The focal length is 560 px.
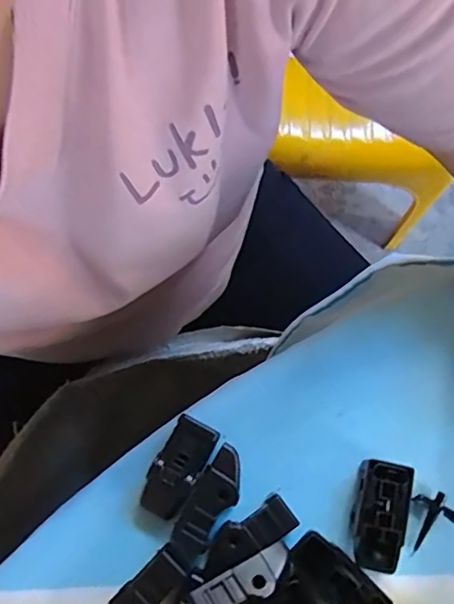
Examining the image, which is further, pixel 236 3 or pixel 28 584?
pixel 28 584

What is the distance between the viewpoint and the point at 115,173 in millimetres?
243

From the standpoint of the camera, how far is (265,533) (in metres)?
0.247

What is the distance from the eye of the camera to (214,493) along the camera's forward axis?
25.2 centimetres

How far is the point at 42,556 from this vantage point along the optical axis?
0.883 ft

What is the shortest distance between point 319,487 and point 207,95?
186 mm

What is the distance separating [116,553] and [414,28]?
0.259 m

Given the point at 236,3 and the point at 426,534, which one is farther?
the point at 426,534

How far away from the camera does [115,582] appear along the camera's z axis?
26.1 centimetres

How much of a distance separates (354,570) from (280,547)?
0.037m

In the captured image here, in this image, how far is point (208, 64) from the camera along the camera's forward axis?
21.7cm

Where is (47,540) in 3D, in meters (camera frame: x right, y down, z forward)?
(-0.090, 0.119, 0.272)

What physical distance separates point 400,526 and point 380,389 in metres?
0.068

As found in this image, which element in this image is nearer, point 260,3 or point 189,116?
point 260,3

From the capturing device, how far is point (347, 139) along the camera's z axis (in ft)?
2.600

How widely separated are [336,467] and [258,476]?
3.9 cm

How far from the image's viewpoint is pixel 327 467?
274mm

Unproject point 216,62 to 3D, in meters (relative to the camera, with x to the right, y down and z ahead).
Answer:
(-0.004, -0.089, 0.216)

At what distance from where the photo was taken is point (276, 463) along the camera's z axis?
279 millimetres

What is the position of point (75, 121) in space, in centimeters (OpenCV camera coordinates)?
(-5.9, -7.0, 22.4)

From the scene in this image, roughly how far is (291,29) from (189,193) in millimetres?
83

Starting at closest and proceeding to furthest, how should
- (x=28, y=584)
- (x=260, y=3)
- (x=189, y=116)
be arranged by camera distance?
1. (x=260, y=3)
2. (x=189, y=116)
3. (x=28, y=584)

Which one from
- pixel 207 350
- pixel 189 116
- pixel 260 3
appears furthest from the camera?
pixel 207 350
